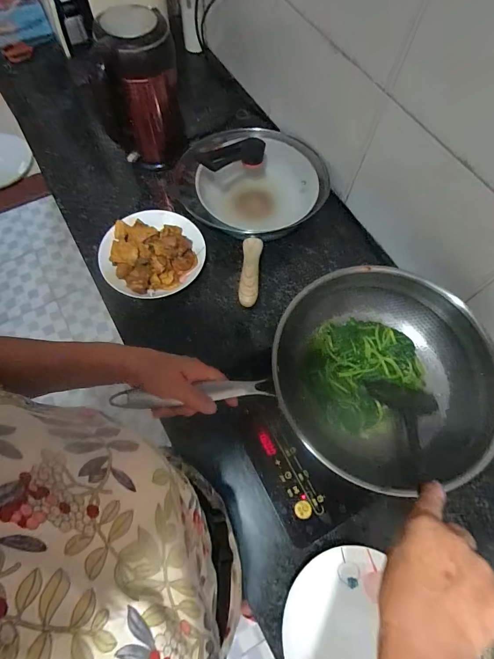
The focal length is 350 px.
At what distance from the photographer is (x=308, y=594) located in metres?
0.497

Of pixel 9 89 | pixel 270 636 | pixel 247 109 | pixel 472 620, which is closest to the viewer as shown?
pixel 472 620

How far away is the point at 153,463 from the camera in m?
0.301

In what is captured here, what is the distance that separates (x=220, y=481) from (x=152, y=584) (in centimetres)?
31.5

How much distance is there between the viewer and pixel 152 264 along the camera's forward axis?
2.220ft

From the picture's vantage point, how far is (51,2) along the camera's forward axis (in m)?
0.930

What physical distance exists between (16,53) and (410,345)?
1.453 meters

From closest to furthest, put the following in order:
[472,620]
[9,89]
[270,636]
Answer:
[472,620]
[270,636]
[9,89]

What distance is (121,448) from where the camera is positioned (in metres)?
0.292

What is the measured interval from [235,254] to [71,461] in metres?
0.561

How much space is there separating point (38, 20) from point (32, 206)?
3.586 feet

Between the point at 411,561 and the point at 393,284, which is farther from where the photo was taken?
the point at 393,284

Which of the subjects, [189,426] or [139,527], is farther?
[189,426]

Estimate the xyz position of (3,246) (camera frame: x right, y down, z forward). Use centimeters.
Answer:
(-125.2, -42.6, 177.9)

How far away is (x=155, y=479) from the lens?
0.966 ft

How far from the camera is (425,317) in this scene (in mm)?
559

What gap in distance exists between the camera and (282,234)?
733 millimetres

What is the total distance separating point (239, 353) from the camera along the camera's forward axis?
0.676 m

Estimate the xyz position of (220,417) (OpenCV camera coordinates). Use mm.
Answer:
(-43, 144, 568)

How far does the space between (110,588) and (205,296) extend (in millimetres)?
532

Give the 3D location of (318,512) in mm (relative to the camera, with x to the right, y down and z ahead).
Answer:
(102, 262, 497)

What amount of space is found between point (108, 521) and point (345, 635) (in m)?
0.438

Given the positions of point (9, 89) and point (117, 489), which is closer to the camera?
point (117, 489)
